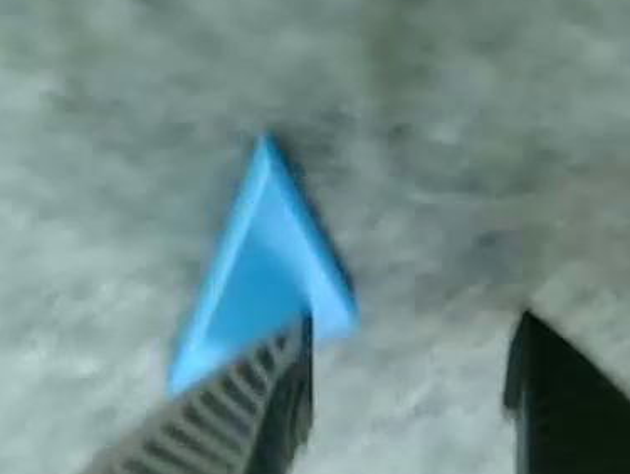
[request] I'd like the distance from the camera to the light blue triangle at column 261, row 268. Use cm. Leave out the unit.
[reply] 11.0
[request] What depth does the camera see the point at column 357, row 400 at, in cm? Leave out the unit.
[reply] 13.1
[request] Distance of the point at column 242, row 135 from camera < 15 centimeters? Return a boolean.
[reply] True
